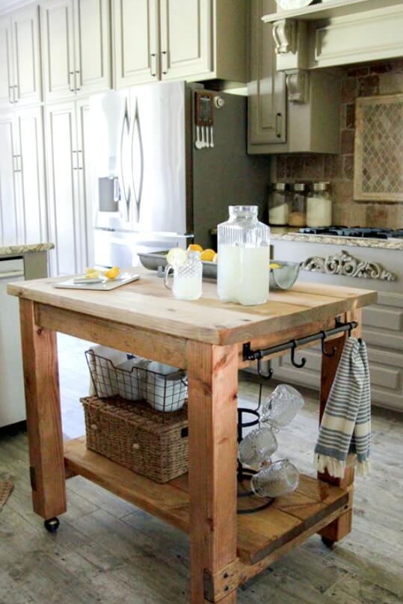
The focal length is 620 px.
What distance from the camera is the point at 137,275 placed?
1988 millimetres

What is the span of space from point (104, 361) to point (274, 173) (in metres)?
2.20

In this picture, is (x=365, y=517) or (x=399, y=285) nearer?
(x=365, y=517)

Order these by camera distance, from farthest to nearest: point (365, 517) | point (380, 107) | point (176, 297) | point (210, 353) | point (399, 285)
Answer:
point (380, 107), point (399, 285), point (365, 517), point (176, 297), point (210, 353)

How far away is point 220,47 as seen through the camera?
348 centimetres

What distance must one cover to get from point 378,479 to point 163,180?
1959 mm

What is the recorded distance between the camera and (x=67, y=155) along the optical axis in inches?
183

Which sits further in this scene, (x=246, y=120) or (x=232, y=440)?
(x=246, y=120)

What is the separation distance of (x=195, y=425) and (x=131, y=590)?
60 cm

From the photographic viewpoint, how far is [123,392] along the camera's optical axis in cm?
207

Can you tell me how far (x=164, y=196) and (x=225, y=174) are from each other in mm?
383

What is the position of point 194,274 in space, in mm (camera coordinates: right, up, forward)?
(-20, 72, 1632)

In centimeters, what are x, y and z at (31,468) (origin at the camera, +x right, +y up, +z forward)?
(-55, -54, 204)

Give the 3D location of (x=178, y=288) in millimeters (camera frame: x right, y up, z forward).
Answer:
(-61, 35, 1639)

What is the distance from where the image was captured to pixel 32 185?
5.05m

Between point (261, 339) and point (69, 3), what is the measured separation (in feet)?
12.6

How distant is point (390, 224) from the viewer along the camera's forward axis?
11.1 ft

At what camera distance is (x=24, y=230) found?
5264mm

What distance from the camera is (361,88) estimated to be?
3405 mm

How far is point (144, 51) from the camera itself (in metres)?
3.88

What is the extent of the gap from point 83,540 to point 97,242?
237 cm

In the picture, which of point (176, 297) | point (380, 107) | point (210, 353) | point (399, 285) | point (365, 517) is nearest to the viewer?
point (210, 353)

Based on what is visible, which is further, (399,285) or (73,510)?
(399,285)
